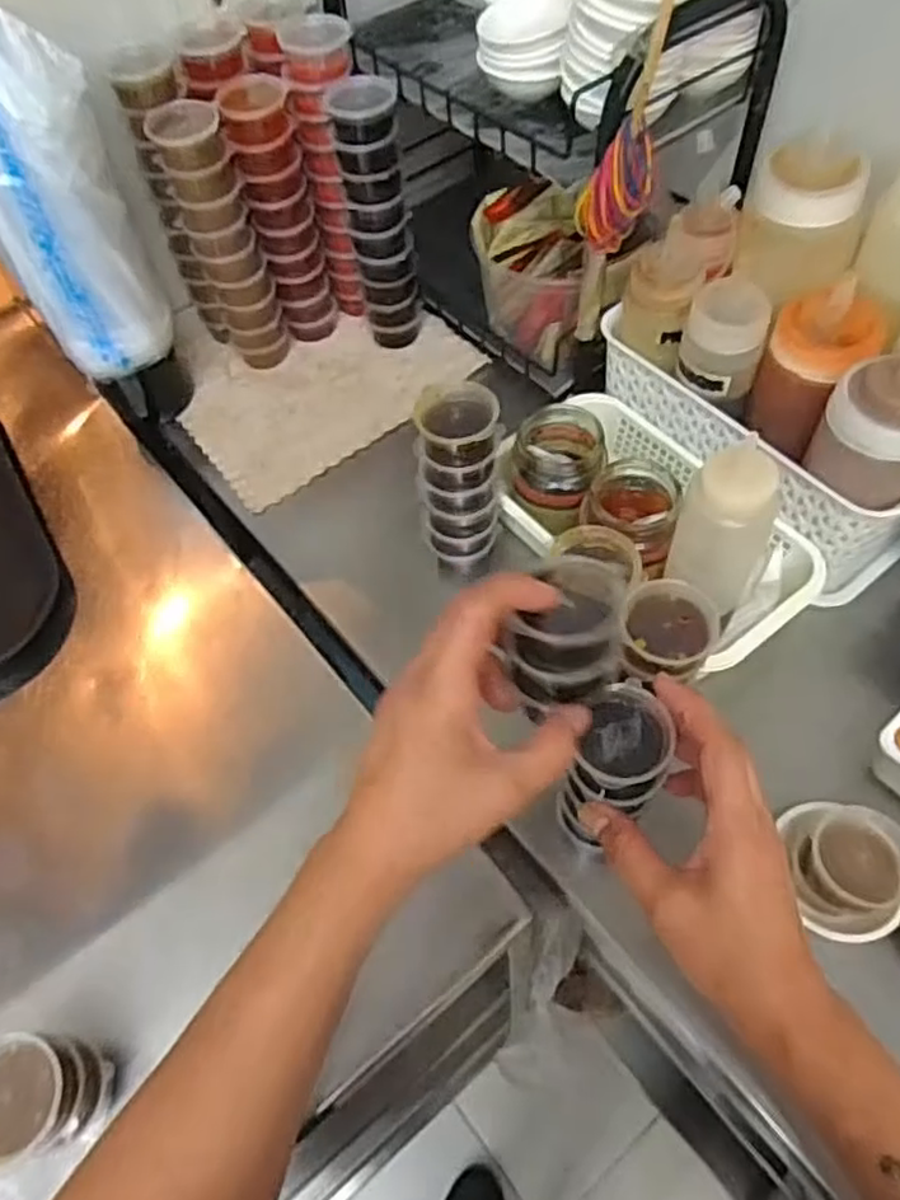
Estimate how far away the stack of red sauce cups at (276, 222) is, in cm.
66.8
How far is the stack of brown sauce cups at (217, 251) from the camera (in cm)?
65.3
